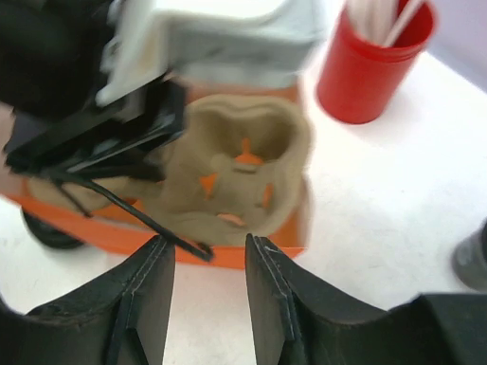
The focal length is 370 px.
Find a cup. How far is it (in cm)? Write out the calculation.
Position in the image: (361, 75)
Endpoints: (332, 43), (409, 69)
Size in pixels = √((409 - 332)² + (69 - 43)²) = 81 px
Real size ≈ 9.5 cm
Depth = focal length · real size / size in pixels = 370 · 9.5 / 81 = 43.4 cm
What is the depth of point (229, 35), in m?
0.100
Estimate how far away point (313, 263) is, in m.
0.460
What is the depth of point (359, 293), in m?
0.443
